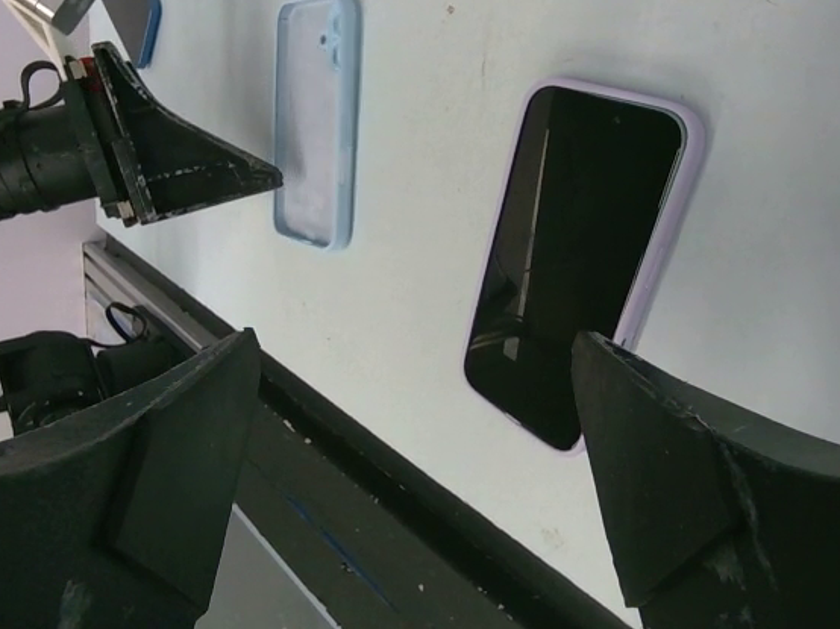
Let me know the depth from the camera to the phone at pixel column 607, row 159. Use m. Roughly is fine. 0.22m
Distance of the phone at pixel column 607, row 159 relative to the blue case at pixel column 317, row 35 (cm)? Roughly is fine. 22cm
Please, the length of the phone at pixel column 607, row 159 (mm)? 147mm
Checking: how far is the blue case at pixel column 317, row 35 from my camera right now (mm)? 363mm
